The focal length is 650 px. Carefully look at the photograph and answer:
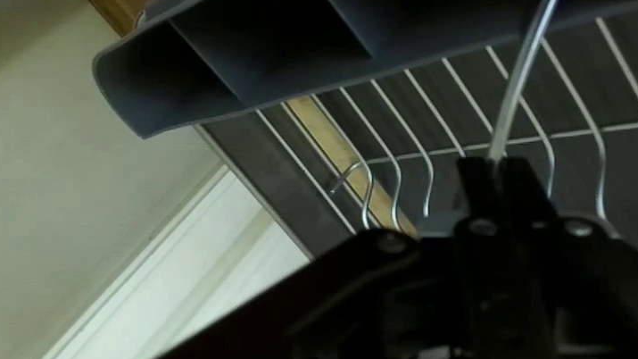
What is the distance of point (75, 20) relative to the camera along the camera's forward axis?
272.6 centimetres

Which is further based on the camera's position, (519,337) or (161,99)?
(161,99)

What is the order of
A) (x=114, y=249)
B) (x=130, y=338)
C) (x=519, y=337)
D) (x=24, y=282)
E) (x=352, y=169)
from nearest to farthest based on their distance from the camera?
1. (x=519, y=337)
2. (x=352, y=169)
3. (x=130, y=338)
4. (x=24, y=282)
5. (x=114, y=249)

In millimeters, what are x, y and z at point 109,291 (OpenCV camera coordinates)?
(-523, 278, 1723)

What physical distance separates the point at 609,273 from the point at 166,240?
5.777ft

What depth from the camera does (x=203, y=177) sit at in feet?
9.761

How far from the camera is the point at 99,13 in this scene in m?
2.775

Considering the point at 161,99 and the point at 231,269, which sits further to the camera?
the point at 231,269

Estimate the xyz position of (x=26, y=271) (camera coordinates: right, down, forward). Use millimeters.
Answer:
(-1068, 333, 2534)

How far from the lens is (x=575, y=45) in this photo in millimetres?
293

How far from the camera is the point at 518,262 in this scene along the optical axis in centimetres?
11.2

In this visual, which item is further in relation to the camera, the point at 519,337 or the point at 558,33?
the point at 558,33

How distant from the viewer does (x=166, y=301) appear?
177.7 cm

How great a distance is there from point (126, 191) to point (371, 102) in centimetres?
250.1

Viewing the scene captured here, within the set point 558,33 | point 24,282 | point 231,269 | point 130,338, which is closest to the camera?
point 558,33

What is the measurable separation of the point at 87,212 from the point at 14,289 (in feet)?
1.216

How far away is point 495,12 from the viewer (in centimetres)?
18.4

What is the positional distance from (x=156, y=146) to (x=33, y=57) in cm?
58.7

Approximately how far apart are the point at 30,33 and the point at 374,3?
2.704m

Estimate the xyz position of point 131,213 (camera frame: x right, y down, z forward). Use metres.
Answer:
(-0.764, 0.136, 2.781)

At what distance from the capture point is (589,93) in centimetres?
30.7

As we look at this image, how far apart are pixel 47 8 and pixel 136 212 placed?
2.917ft

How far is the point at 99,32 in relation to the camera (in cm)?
277.9
